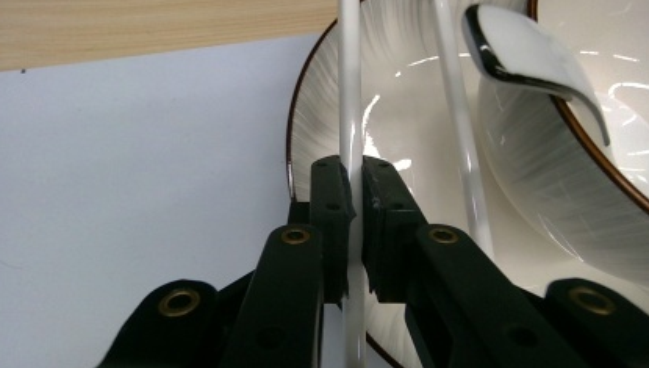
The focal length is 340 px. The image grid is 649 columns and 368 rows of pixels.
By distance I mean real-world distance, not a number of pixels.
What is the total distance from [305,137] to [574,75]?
7.4 cm

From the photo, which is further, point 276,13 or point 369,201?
point 276,13

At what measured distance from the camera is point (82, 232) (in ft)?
0.415

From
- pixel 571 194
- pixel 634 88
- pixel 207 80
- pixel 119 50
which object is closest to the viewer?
pixel 571 194

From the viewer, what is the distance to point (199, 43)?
18.0cm

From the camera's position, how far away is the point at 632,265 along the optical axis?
0.281 feet

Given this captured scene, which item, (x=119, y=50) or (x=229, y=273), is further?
(x=119, y=50)

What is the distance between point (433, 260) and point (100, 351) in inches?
4.61

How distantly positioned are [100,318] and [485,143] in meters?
0.145

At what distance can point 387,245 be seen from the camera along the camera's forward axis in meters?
0.080

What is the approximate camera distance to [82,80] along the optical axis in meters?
0.149

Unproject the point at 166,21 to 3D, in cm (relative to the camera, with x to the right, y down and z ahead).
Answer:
(-8.6, -8.9, 18.5)

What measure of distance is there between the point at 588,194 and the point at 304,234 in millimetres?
67

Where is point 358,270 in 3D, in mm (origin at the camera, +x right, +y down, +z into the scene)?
(10, 24, 95)

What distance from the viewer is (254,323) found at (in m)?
0.052

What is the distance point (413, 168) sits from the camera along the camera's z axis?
0.141 m

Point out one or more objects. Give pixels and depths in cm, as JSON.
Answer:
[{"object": "plate", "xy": [324, 115], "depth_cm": 13.2}, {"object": "bowl", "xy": [590, 154], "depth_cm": 7.4}, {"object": "white spoon", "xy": [526, 57], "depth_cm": 6.1}]

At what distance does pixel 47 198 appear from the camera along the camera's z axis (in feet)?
0.425
